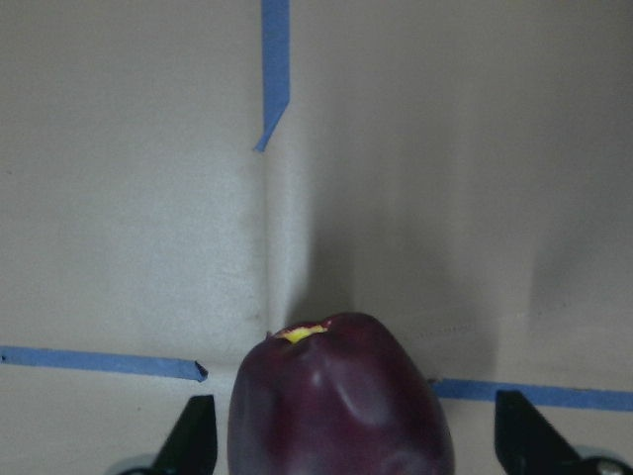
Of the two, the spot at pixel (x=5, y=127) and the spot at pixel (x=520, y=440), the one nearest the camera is the spot at pixel (x=520, y=440).
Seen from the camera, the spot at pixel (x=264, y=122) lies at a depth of 6.8 inches.
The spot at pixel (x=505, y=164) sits 6.6 inches from the camera.
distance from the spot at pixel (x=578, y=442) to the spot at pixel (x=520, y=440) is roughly 3.7 inches
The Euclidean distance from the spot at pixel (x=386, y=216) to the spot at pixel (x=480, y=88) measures 2.2 inches.
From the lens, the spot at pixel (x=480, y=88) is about 6.3 inches away.
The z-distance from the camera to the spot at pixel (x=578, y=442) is 7.7 inches.
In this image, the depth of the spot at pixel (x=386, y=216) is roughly 7.0 inches.
